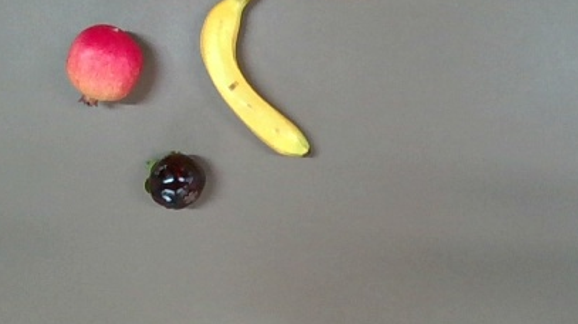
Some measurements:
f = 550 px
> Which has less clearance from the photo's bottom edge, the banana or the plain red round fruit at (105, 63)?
the banana
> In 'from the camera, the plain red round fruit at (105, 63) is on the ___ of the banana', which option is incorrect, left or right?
right
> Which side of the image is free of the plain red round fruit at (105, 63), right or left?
right
